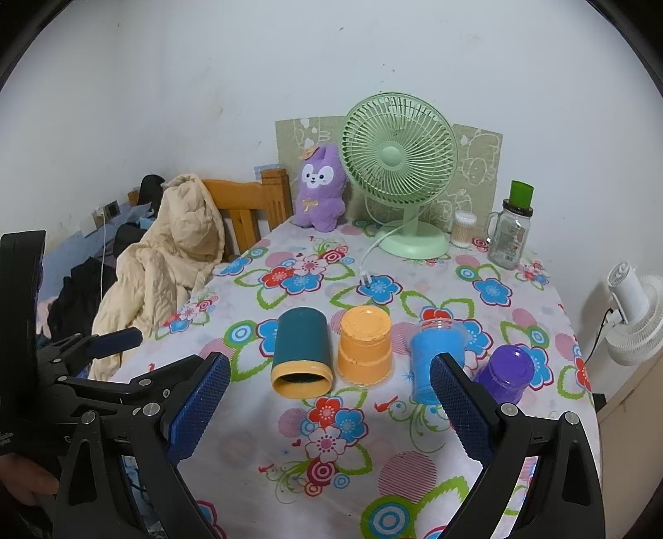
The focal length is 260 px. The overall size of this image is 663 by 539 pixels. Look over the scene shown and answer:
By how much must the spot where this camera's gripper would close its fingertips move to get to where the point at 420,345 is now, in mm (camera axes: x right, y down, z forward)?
(101, 33, 137)

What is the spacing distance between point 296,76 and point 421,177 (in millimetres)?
465

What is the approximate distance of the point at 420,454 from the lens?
0.686 feet

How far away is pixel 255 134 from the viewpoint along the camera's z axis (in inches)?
25.80

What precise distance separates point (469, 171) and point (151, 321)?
0.81 meters

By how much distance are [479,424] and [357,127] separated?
0.46 metres

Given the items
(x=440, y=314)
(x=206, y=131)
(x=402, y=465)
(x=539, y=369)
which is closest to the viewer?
(x=402, y=465)

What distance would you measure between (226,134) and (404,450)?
90.4 cm

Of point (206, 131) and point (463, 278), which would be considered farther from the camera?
point (206, 131)

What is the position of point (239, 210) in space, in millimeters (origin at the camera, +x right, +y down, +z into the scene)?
(-298, -246, 791)

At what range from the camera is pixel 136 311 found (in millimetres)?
469

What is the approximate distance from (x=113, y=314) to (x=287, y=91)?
0.72 metres

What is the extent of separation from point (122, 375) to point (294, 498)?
322 mm

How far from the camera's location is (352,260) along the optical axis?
1.709 ft

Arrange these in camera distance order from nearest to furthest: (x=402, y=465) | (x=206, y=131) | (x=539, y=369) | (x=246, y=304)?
(x=402, y=465), (x=539, y=369), (x=246, y=304), (x=206, y=131)

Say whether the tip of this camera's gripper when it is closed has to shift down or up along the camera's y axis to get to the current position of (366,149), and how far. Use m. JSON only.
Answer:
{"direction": "up", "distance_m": 0.272}

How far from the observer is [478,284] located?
43.1cm

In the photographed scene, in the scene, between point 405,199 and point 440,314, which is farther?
point 405,199

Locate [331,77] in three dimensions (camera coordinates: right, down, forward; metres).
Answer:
(0.005, -0.525, 0.494)

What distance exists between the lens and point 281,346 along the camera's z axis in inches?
11.09

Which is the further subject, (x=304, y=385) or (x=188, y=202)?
(x=188, y=202)

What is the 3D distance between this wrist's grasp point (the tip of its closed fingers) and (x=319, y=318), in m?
0.19

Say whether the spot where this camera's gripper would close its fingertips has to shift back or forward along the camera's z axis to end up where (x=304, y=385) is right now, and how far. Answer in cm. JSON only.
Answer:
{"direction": "forward", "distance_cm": 15.5}

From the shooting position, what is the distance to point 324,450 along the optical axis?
0.22 metres

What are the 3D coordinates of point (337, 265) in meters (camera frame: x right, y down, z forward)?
(0.016, -0.036, 0.507)

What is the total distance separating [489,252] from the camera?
49.8cm

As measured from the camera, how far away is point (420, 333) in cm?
27.4
